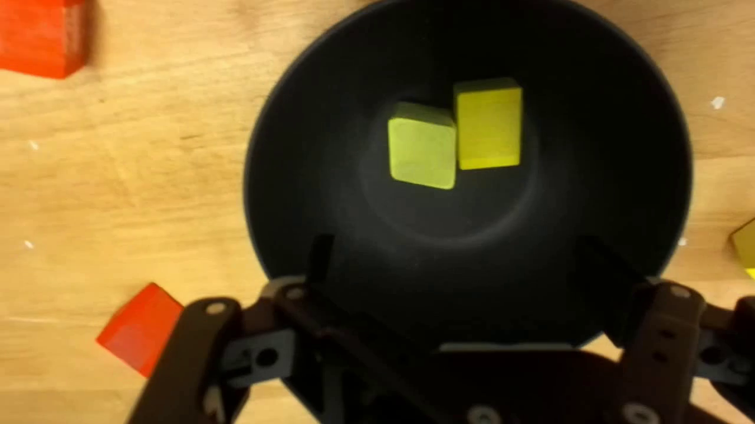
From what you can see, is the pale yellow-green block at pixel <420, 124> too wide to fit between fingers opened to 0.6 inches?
yes
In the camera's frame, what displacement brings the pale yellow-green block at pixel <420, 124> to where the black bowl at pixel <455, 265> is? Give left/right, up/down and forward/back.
right by 0.9 inches, down by 2.6 inches, forward by 1.8 inches
